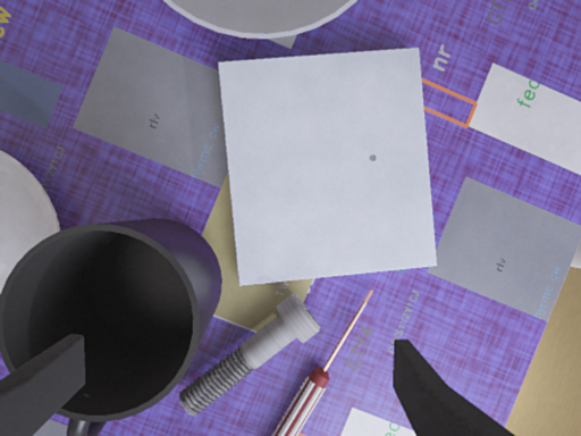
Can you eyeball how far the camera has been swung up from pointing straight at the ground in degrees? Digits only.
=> 4
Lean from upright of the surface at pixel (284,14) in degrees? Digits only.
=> 54
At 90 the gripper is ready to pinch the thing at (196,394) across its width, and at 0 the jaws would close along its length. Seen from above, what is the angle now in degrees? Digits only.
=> 38
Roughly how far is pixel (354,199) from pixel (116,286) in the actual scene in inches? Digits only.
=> 6.9
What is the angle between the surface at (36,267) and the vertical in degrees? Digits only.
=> 0
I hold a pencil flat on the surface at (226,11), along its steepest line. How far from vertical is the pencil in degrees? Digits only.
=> 53
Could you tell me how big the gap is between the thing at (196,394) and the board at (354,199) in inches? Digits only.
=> 0.4
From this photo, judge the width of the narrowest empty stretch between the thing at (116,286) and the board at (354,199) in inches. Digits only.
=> 0.5
